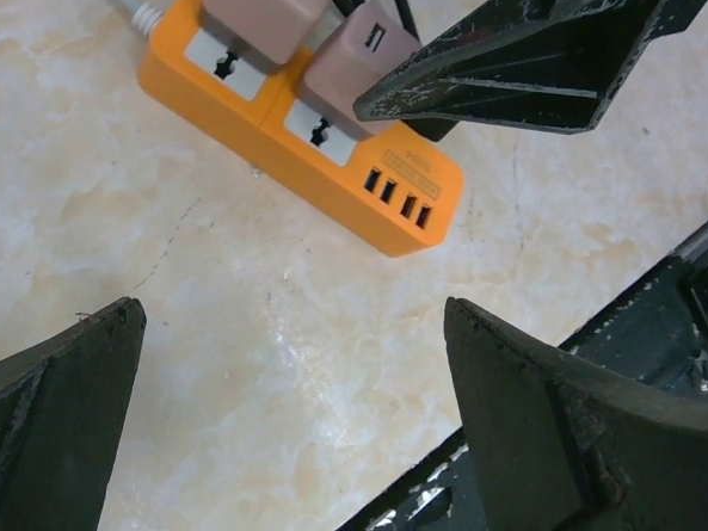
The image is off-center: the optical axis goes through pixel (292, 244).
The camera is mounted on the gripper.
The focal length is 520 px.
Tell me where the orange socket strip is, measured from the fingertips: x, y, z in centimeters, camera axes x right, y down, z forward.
4.2, -4.8, 8.8
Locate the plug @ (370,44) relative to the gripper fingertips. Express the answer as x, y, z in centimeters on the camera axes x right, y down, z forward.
2.9, -9.5, 4.4
